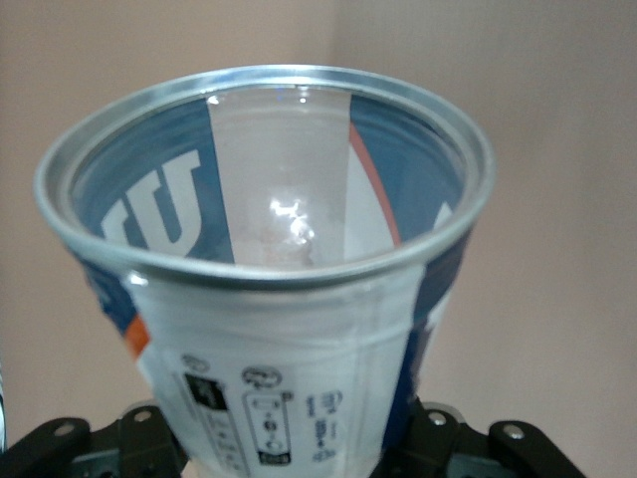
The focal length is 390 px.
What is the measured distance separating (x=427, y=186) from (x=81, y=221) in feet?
0.328

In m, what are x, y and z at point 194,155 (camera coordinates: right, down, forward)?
(-0.044, -0.031, 0.134)

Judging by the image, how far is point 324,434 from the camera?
8.6 cm

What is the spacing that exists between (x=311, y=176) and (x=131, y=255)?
0.095 meters

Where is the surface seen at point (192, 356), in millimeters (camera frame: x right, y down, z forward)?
(-24, 21, 71)

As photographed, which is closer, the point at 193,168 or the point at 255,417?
the point at 255,417

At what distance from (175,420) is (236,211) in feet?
0.264

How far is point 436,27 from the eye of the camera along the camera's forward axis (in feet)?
0.643

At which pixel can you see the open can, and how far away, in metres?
(269,289), 0.062 metres

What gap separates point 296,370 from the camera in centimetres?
7.2

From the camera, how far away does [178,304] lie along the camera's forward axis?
0.212 ft

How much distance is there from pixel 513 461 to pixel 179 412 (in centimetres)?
8.0

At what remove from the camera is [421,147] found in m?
0.125

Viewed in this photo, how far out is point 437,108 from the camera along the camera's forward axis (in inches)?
4.70

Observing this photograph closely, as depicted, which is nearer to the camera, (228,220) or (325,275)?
(325,275)

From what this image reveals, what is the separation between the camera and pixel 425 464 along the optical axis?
85 millimetres

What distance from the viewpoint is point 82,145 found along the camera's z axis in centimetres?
11.0

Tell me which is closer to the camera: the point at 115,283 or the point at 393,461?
the point at 115,283
